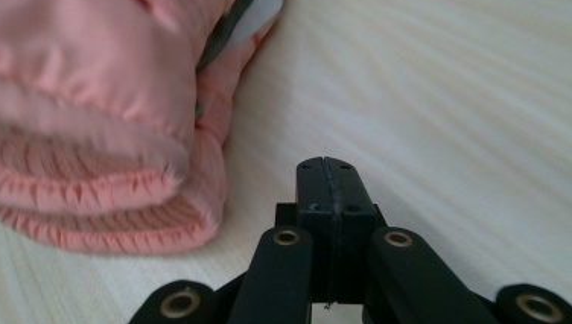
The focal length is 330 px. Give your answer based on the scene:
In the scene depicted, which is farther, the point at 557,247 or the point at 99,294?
the point at 99,294

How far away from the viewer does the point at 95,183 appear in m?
0.10

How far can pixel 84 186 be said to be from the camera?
0.10 metres

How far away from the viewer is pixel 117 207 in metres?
0.10

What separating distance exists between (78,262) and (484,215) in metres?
0.18

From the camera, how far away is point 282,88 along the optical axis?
6.77 inches

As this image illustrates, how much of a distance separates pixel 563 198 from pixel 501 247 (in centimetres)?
3.3

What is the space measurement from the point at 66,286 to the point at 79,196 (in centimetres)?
6.8

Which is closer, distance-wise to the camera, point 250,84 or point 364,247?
point 364,247

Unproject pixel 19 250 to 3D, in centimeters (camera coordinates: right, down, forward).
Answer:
(-12.6, 4.2, 15.7)

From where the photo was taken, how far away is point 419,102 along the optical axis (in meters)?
0.16

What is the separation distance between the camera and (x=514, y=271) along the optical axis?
120 millimetres

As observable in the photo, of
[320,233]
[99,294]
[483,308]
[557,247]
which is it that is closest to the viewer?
[483,308]

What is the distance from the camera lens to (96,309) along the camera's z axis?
140 mm

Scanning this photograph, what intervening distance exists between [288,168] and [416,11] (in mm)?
114

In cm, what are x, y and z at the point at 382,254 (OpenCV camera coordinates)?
(1.9, 1.8, 6.5)

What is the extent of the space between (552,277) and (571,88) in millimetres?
86

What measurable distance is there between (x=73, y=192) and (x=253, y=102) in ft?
0.30

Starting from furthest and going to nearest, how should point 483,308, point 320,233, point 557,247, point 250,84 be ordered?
1. point 250,84
2. point 557,247
3. point 320,233
4. point 483,308

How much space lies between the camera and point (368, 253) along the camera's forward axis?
0.07 meters

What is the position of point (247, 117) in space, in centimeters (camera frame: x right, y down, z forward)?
(-2.0, -2.2, 16.8)

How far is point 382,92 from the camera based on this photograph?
0.16m

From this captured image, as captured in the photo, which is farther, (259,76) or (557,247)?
(259,76)
